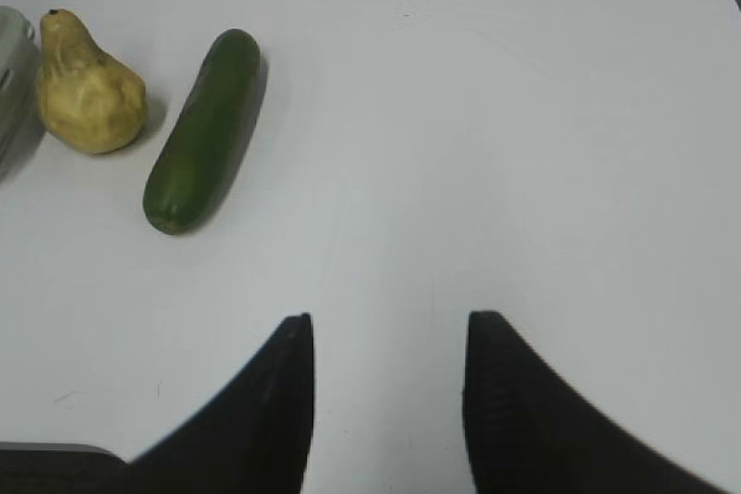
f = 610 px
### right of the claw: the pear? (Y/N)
N.

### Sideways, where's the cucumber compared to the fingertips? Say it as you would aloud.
One hundred fifteen millimetres to the left.

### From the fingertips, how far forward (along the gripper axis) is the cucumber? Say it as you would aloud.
Two hundred ninety millimetres.

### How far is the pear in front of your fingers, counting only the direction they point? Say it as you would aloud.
Two hundred ninety-seven millimetres.

